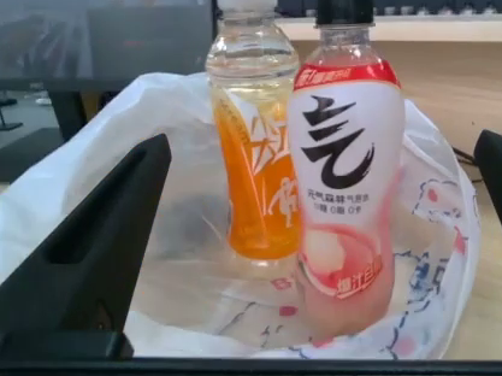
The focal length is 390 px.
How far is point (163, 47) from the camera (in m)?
0.481
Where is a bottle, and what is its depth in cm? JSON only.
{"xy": [344, 105], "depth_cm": 19.0}
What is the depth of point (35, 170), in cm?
21.7
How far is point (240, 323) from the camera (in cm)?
26.8
